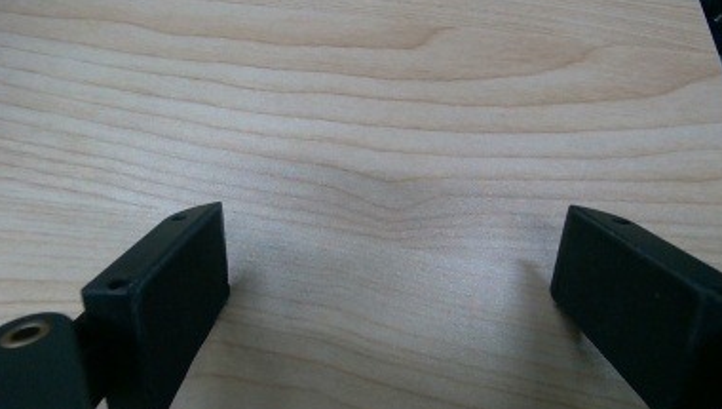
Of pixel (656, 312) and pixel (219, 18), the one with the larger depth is pixel (219, 18).
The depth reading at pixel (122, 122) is 124mm.
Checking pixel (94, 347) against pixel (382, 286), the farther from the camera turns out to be pixel (382, 286).
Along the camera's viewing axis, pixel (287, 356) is 94mm out.
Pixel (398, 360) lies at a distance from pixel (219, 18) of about 130mm.
